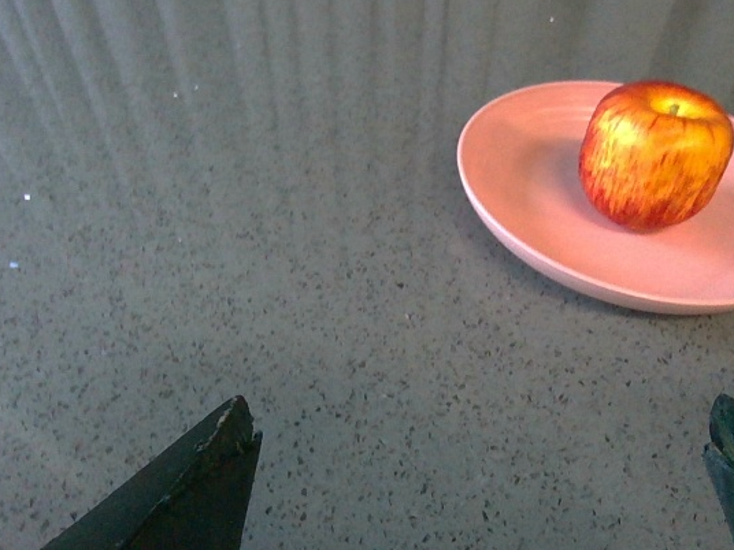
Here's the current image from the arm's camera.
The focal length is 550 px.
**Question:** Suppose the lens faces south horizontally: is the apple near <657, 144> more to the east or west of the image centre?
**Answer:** west

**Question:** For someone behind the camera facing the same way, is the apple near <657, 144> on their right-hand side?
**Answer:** yes

